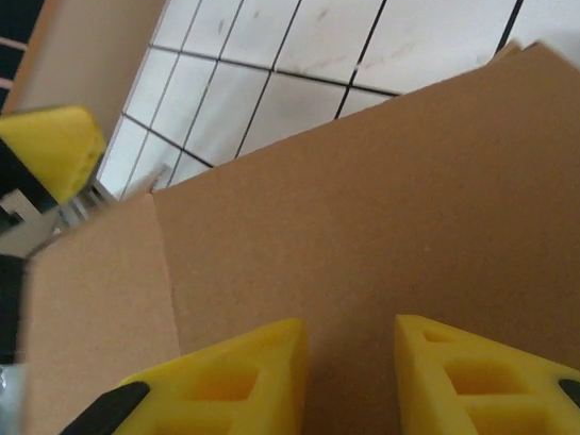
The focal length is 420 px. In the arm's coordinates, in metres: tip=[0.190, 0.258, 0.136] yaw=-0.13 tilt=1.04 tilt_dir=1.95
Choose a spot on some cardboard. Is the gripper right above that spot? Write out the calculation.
Cardboard: pixel (500, 203)
Where the gripper would land: (361, 339)
Offset right in the image ≈ 0.026 m
Offset up in the image ≈ 0.036 m
Image right, in the arm's axes = (cos(yaw), sin(yaw)) = (cos(-0.13), sin(-0.13)) = (0.992, -0.130)
Image up, in the arm's axes = (-sin(yaw), cos(yaw)) = (0.130, 0.992)
Move = offset right × image right + offset up × image up = 0.026 × (0.992, -0.130) + 0.036 × (0.130, 0.992) = (0.030, 0.032) m
Target = tip + move = (0.190, 0.258) + (0.030, 0.032) = (0.220, 0.290) m
Length of the move = √(0.030² + 0.032²) = 0.044 m
Lined up (within 0.02 m)? 0.044 ≥ 0.02, so no
